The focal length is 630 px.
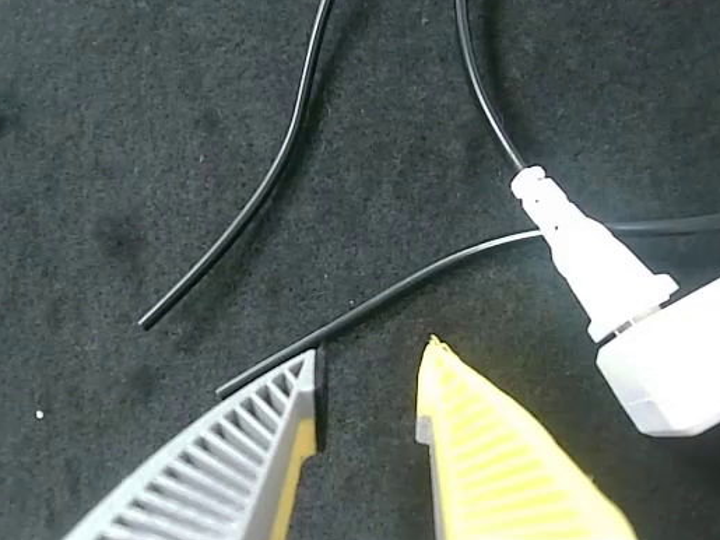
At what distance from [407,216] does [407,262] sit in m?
0.012

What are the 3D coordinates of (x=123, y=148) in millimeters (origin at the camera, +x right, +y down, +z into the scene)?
(-69, -35, 185)

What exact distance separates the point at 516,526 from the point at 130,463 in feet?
0.361

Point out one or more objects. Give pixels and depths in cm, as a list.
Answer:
- white connector (593, 255): 13.1 cm
- white block (717, 340): 11.6 cm

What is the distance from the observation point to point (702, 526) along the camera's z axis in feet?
0.436

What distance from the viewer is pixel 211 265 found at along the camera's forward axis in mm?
164

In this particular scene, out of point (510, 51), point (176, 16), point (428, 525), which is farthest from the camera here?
point (176, 16)

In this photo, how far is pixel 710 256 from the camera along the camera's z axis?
0.476ft

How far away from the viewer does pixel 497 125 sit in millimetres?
154

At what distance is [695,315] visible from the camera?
0.118 meters

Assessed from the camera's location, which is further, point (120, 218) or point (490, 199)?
point (120, 218)

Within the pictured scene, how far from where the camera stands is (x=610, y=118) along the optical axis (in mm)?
158

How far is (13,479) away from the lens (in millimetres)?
167

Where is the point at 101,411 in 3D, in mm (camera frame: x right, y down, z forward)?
(-68, 37, 166)

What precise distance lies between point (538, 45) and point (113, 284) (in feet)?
0.427

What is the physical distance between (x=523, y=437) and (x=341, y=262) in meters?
0.073

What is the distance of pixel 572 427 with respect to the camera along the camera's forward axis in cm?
14.2

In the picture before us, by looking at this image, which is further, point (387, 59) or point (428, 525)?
point (387, 59)
